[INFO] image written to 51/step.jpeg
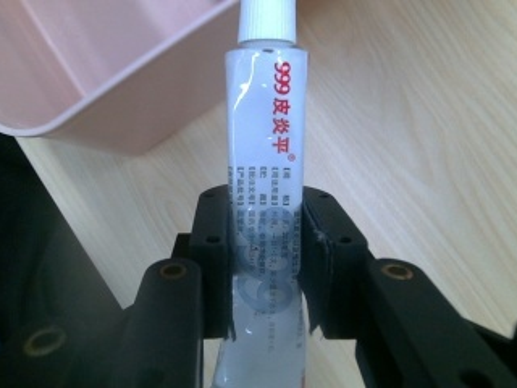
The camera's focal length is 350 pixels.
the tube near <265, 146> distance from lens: 0.090 meters.
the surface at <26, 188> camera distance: 0.315 meters.
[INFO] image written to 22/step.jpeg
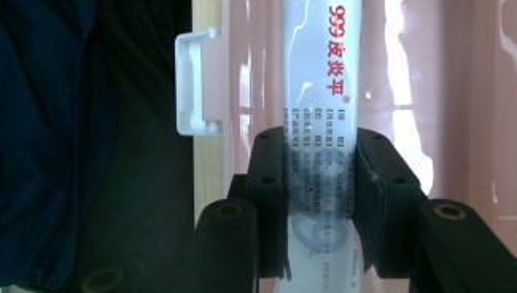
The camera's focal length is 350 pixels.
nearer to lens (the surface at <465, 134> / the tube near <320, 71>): The tube near <320, 71>.
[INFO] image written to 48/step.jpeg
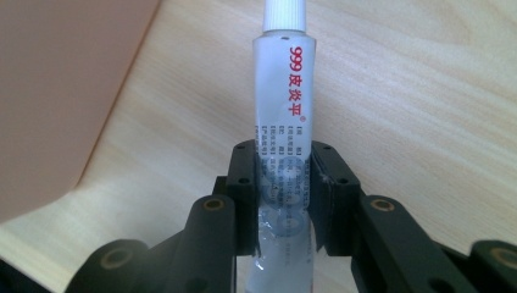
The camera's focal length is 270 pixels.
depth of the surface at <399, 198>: 0.129 meters.
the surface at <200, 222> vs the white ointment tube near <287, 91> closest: The surface at <200, 222>.
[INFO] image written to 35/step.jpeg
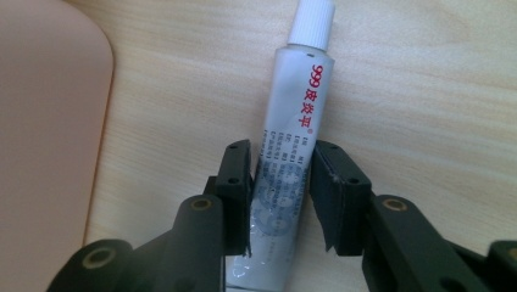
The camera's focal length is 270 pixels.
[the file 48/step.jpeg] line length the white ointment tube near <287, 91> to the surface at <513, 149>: 0.112 meters.
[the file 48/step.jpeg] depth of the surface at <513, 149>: 0.118 meters.
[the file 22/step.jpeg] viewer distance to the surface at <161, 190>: 0.339 meters.
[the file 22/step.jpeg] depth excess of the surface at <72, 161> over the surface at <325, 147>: 0.228 meters.
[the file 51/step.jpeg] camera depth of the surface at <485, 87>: 0.258 meters.
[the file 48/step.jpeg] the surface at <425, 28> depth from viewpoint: 0.116 meters.
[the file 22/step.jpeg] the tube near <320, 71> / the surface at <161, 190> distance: 0.280 meters.
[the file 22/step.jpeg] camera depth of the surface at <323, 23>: 0.085 meters.
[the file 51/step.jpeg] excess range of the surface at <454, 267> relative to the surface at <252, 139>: 0.170 meters.
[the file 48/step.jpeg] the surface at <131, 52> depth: 0.131 meters.
